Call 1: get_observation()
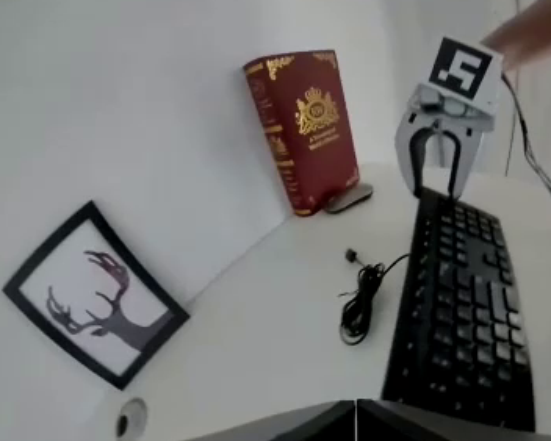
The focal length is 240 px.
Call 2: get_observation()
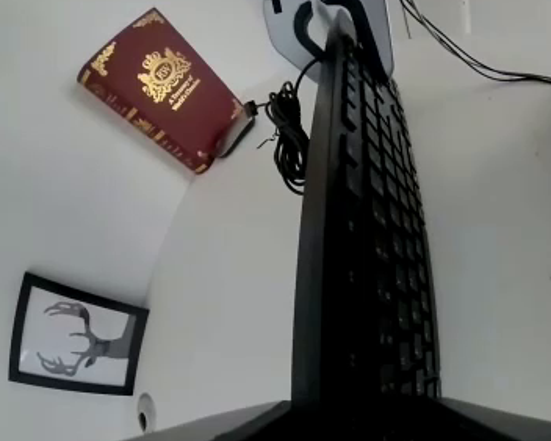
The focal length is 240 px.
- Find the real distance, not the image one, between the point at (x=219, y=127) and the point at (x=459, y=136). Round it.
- 0.42 m
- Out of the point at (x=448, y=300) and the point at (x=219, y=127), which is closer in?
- The point at (x=448, y=300) is the nearer one.
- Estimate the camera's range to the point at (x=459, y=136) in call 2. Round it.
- Looks like 0.20 m.
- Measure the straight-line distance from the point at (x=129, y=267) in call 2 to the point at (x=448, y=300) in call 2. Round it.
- About 0.46 m, straight-line.
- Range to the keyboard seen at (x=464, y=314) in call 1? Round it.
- 0.14 m or so.
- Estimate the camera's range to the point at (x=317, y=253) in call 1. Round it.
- Somewhere near 0.34 m.
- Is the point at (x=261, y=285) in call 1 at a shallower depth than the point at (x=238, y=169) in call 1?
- yes
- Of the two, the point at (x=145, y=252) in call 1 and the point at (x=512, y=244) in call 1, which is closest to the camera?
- Looks like the point at (x=512, y=244) in call 1.
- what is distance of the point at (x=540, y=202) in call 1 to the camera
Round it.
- Close to 0.24 m.
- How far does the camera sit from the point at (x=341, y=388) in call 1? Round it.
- The depth is 0.17 m.
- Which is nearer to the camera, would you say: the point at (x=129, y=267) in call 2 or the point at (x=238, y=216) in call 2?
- The point at (x=238, y=216) in call 2 is nearer.
